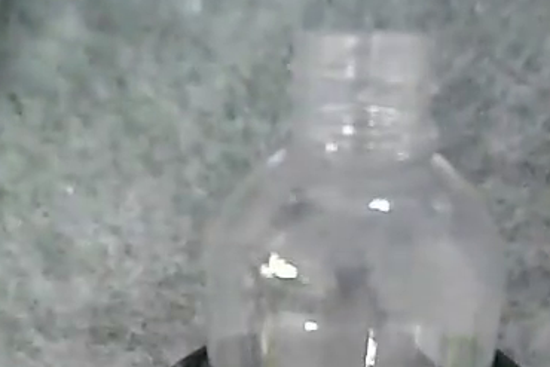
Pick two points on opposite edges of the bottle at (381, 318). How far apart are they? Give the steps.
Actual size ≈ 5.2 cm
Endpoints: (207, 318), (498, 318)
Size in the image = 498 − 207 = 291 px
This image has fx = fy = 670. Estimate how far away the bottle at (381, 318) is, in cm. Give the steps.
Distance from the camera = focal length × actual size ÷ size in the image = 670 × 5.2 ÷ 291 = 12.0 cm
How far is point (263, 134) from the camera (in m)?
0.114
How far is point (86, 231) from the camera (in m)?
0.119
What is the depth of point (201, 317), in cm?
12.0
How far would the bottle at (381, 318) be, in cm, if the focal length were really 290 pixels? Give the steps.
Distance from the camera = focal length × actual size ÷ size in the image = 290 × 5.2 ÷ 291 = 5.2 cm
